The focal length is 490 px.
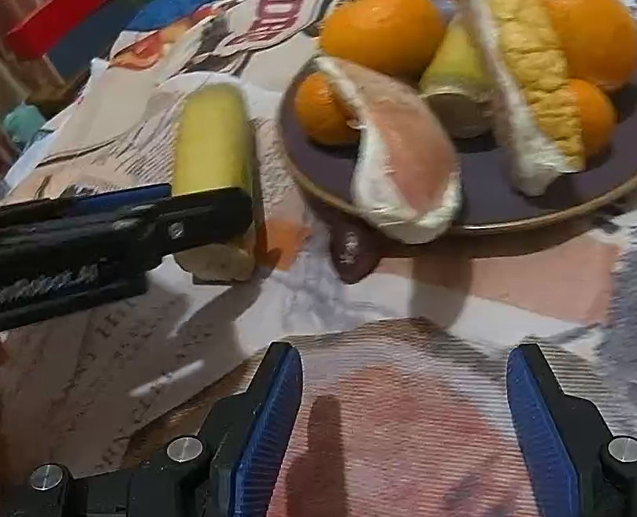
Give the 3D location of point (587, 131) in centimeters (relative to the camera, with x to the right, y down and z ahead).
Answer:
(9.5, -4.6, 15.1)

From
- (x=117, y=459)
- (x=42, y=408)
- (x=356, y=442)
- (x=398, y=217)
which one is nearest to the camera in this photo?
(x=398, y=217)

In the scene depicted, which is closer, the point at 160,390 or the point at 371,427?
the point at 371,427

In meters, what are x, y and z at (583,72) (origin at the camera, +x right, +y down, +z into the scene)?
(0.099, -0.072, 0.157)

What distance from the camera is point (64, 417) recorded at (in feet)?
0.579

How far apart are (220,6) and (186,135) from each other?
267mm

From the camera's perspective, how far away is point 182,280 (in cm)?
20.6

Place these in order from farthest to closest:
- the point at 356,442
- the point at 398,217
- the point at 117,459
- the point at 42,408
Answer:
the point at 42,408, the point at 117,459, the point at 356,442, the point at 398,217

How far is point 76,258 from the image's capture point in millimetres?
112

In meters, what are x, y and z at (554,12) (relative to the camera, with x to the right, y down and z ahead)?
(0.087, -0.094, 0.152)

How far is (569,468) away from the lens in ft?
0.224

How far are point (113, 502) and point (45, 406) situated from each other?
14.1cm

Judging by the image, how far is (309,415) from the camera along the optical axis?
0.147 meters

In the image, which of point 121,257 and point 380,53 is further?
point 380,53

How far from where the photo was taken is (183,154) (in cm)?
20.7

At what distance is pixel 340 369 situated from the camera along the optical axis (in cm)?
15.4

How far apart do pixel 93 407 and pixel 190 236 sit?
0.083m

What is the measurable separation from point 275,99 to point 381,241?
0.132 m

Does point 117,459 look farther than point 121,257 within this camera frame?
Yes

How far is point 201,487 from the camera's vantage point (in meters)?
0.076

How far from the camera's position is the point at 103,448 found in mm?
161

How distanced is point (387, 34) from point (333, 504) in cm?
19.0
